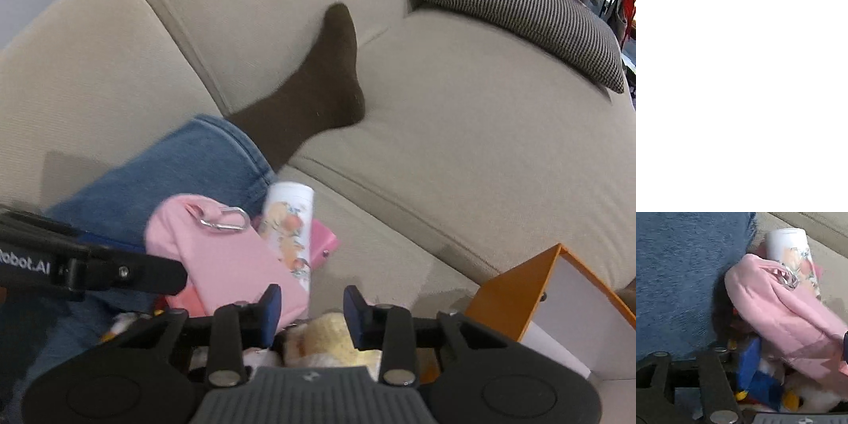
Between the pink pouch at 789,318 and the white tumbler at 791,252, the distance is ninety-six millimetres.
The camera is separated from the white tumbler at 791,252 by two hundred twenty-two millimetres.
Between pixel 642,363 and pixel 781,326, the one lying at greater depth is pixel 781,326.
From where the picture was taken, the pink pouch at 789,318 is about one hundred forty-five millimetres away.
